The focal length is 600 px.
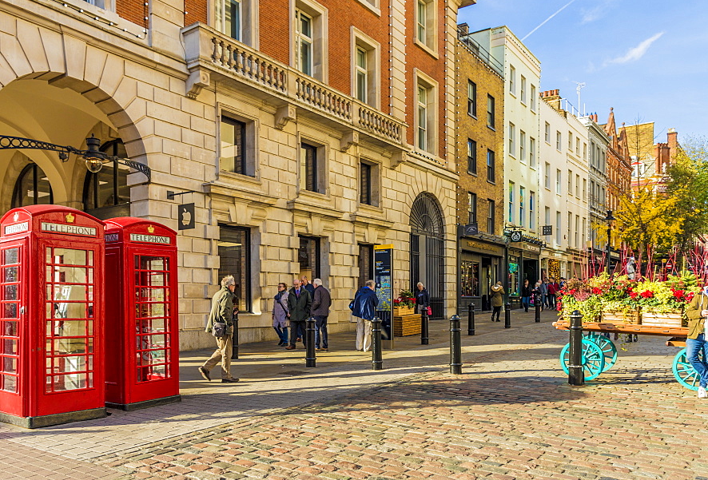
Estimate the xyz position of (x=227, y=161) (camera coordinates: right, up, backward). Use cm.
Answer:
(-330, 204, -1569)

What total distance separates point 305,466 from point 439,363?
6.64m

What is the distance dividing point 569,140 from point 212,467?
144 ft

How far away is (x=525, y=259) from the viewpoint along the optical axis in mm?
37543

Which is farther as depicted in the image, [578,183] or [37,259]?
[578,183]

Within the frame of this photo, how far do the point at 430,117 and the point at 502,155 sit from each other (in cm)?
922

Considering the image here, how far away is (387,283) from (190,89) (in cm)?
675

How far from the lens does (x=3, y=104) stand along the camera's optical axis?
14275 millimetres

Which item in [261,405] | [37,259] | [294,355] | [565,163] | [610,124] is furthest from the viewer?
[610,124]

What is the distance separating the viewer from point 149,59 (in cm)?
1326

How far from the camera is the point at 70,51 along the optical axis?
1171 centimetres

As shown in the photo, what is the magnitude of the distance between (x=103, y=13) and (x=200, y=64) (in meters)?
2.32

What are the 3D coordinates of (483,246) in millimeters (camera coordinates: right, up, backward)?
(6503, -323, -30256)

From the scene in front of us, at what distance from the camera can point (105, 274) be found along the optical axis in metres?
7.25

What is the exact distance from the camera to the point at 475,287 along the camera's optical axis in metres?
30.2

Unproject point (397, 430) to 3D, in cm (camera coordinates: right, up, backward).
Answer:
(47, -205, -646)

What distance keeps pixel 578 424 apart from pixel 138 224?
18.5ft

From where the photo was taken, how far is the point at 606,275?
384 inches

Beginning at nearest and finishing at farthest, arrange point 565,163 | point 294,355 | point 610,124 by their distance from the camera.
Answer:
point 294,355 → point 565,163 → point 610,124

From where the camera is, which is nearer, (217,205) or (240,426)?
(240,426)

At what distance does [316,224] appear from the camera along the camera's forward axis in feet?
59.2

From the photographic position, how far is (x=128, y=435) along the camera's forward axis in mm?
6151

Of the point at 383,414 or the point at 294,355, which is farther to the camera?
the point at 294,355
